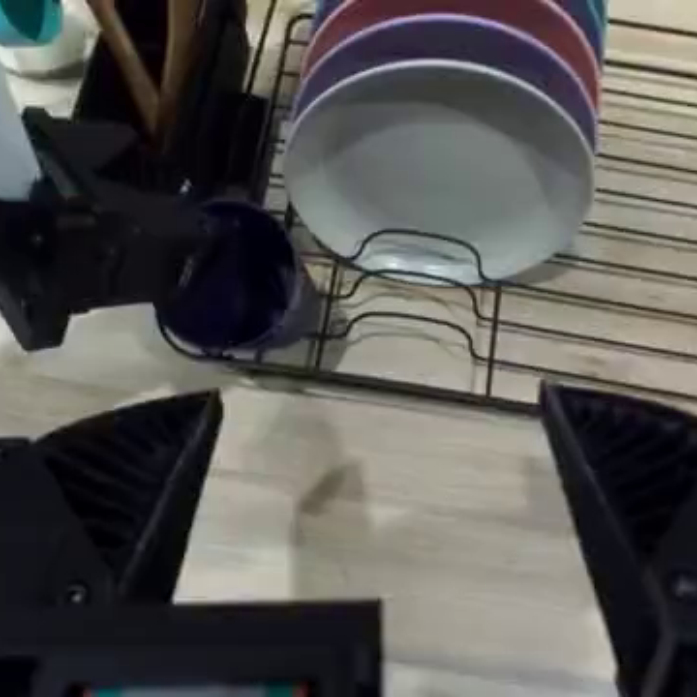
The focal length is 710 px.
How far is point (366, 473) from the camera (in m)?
0.445
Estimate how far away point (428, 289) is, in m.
0.480
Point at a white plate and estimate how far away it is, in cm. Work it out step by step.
Position in the image: (442, 184)
Edges: (285, 166), (592, 177)
Size in the image = sqrt((592 - 285)**2 + (177 - 166)**2) = 307 px
Physical size ~ 17.1 cm
Depth = focal length * physical size / size in the image = 710 * 17.1 / 307 = 39.5 cm
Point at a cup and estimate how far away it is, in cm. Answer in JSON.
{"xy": [235, 281], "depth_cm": 36.7}
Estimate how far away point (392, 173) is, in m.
0.417
